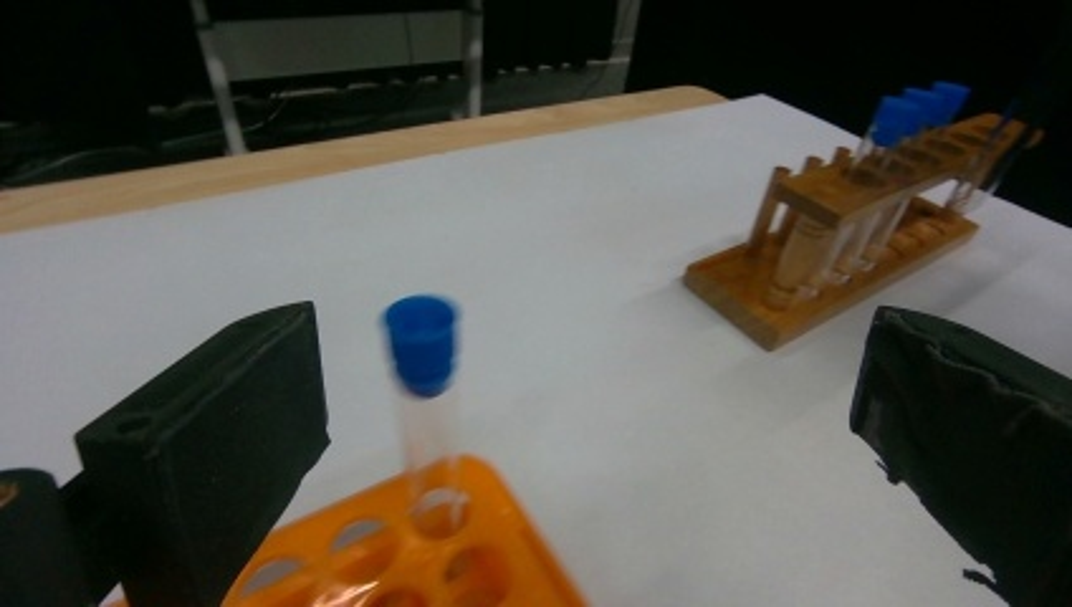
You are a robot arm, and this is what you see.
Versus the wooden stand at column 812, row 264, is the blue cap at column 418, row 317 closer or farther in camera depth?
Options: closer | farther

closer

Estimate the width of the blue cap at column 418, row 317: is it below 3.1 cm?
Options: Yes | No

Yes

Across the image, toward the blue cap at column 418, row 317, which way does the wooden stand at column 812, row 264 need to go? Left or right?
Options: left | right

left

